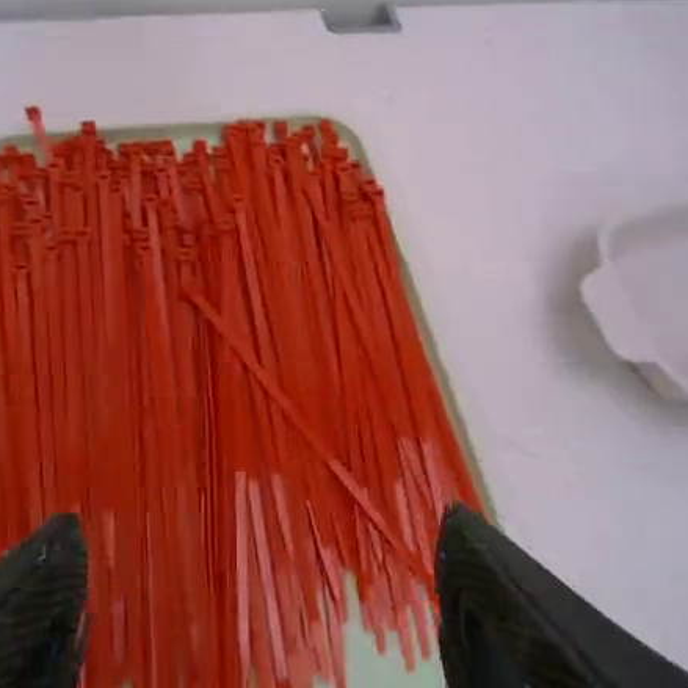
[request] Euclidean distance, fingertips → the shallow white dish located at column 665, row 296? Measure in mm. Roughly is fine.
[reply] about 418 mm
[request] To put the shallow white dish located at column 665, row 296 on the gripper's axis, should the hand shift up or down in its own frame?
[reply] down
